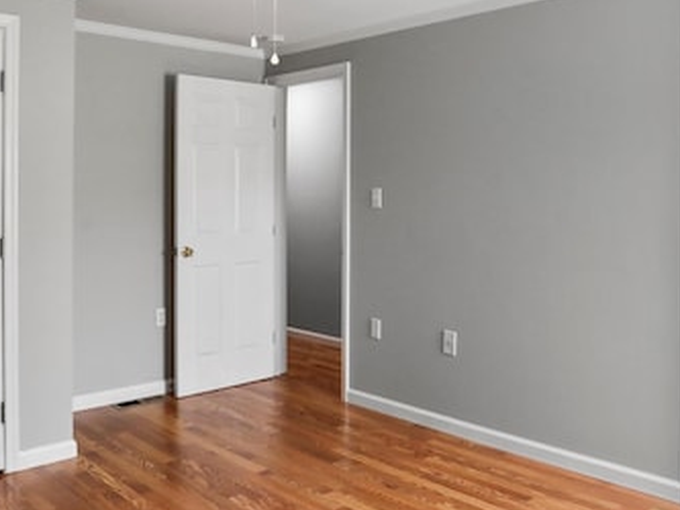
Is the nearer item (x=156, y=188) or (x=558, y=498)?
(x=558, y=498)

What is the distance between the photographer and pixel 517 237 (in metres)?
3.78

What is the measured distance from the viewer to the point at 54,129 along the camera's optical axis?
11.9ft

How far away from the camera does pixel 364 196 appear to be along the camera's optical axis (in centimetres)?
461

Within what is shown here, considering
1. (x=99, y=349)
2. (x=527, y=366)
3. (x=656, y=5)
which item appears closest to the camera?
(x=656, y=5)

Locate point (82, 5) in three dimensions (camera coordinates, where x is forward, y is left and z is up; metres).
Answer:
(3.94, 1.40, 1.37)

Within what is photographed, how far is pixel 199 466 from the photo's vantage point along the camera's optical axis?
3.67 m

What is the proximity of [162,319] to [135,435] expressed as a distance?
0.93 metres

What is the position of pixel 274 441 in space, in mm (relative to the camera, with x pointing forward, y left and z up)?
(4019, 343, -983)

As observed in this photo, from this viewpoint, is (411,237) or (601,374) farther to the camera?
(411,237)

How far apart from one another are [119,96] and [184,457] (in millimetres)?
2219

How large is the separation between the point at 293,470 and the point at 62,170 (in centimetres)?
186

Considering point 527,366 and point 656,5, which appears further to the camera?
point 527,366

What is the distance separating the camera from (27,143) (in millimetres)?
3558

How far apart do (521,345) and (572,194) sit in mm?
832

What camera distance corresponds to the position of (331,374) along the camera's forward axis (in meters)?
5.45

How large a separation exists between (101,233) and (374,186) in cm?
171

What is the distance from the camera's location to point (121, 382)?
470 cm

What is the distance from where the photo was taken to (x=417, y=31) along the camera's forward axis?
13.7 ft

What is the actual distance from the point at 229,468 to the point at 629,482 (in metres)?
1.86

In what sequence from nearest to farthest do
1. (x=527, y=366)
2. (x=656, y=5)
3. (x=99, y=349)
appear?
(x=656, y=5) < (x=527, y=366) < (x=99, y=349)

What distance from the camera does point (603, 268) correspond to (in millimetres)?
3442

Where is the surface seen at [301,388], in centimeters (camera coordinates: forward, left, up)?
(507, 26, -89)
